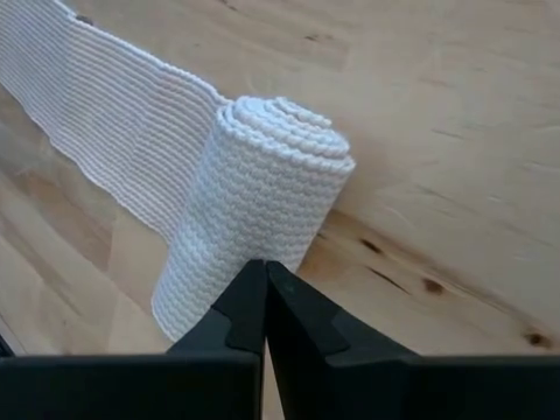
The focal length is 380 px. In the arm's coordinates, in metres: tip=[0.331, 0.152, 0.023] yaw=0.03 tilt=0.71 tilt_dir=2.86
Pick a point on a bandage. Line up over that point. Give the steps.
Bandage: at (252, 198)
Spot straight below the gripper: (318, 251)
Gap right in the picture ≈ -0.005 m
Gap up in the picture ≈ 0.021 m
Picture right, in the arm's axes = (cos(yaw), sin(yaw)) = (cos(0.03), sin(0.03)) = (1.000, 0.030)
Picture up, in the arm's axes = (-sin(yaw), cos(yaw)) = (-0.030, 1.000)
Move = gap right × picture right + gap up × picture up = -0.005 × (1.000, 0.030) + 0.021 × (-0.030, 1.000) = (-0.006, 0.021) m
Target = tip + move = (0.331, 0.152) + (-0.006, 0.021) = (0.325, 0.173) m
Length of the move = √((-0.006)² + 0.021²) = 0.022 m
Lined up before the move (within 0.02 m)? 0.022 ≥ 0.02, so no
